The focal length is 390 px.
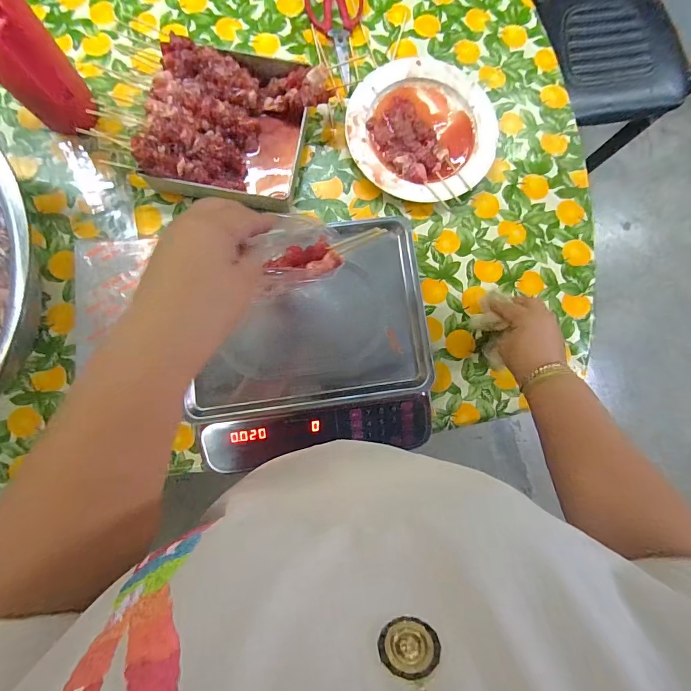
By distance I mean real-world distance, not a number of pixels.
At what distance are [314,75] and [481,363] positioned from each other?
519 mm

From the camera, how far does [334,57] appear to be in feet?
2.193

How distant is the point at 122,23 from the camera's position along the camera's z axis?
0.657 metres

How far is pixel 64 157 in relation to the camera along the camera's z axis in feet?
2.075

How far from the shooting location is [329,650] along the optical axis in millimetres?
156

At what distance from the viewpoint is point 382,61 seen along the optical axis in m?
0.676

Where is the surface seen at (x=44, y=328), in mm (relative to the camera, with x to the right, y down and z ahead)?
(-459, -26, 591)

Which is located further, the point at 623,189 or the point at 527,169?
the point at 623,189

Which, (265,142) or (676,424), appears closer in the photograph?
(265,142)

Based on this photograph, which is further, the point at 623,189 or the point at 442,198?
the point at 623,189

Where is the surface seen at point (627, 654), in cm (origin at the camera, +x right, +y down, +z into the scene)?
(11.4, 12.6, 15.7)

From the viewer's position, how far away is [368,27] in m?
0.681

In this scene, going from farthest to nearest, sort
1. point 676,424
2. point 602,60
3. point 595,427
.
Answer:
point 676,424 → point 602,60 → point 595,427

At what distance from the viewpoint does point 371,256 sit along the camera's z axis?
1.725 feet

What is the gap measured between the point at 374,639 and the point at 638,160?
1890 mm

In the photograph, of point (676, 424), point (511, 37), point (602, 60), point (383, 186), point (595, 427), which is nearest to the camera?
point (595, 427)

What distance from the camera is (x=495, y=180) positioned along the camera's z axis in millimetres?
659

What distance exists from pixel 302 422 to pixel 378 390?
11.5 centimetres

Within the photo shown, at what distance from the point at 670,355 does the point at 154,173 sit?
65.93 inches

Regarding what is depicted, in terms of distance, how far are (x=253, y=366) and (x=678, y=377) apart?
5.081 feet

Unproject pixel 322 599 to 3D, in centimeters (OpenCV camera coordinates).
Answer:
(-1.0, 11.5, 17.6)

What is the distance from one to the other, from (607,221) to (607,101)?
1.569ft

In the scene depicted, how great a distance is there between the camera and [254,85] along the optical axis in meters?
0.625
